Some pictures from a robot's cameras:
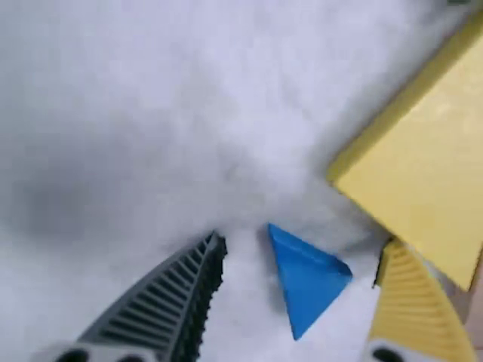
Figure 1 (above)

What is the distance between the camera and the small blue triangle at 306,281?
11.3 cm.
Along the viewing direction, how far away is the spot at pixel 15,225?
11.4 cm.
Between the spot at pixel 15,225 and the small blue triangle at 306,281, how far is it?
9.8 cm.
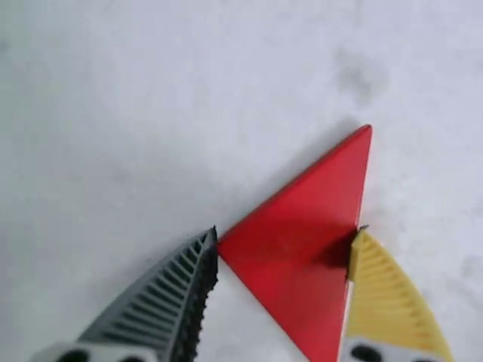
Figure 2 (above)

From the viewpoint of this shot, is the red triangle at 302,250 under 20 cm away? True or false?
True.
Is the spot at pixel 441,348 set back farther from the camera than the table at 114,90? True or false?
False.
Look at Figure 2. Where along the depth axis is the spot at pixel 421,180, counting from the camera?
12.5 cm.
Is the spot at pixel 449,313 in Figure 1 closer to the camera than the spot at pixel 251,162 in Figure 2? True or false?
True.
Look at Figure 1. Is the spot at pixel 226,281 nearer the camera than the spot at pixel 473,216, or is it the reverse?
The spot at pixel 473,216.
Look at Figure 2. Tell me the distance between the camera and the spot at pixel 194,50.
11.6 cm.
